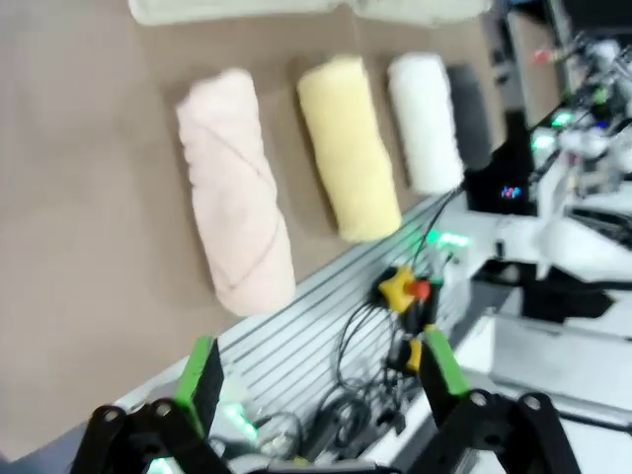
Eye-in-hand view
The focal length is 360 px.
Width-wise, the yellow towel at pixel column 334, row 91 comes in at 7.7 cm.
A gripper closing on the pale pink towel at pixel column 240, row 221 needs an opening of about 7.4 cm.
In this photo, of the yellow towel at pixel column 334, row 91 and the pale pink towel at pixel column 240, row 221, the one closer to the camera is the pale pink towel.
